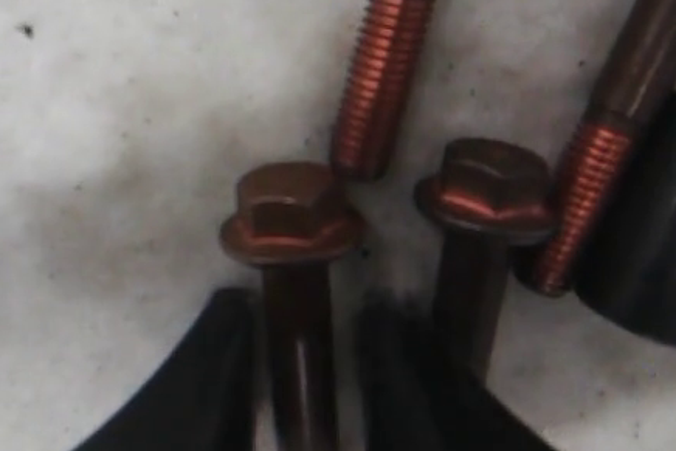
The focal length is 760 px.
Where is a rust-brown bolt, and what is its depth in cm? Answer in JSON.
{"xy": [486, 197], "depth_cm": 10.2}
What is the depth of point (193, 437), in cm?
7.5
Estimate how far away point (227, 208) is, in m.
0.115
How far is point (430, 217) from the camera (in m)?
0.106
